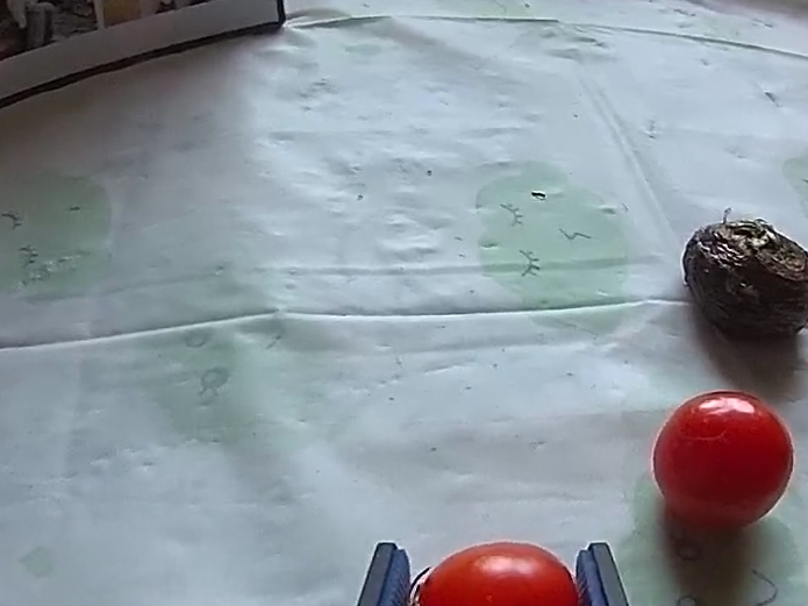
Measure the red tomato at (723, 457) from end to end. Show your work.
Physical span ≈ 2.8 cm
Opposite edges: (723, 391), (723, 528)
Span in the image = 528 − 391 = 137 px
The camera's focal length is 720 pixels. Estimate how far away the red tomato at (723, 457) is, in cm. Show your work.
Distance = focal length × physical span ÷ span in the image = 720 × 2.8 ÷ 137 = 14.7 cm
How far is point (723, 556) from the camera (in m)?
0.145
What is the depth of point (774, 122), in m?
0.276
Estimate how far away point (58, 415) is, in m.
0.146
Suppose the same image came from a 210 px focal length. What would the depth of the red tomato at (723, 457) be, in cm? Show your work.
Distance = focal length × physical span ÷ span in the image = 210 × 2.8 ÷ 137 = 4.3 cm
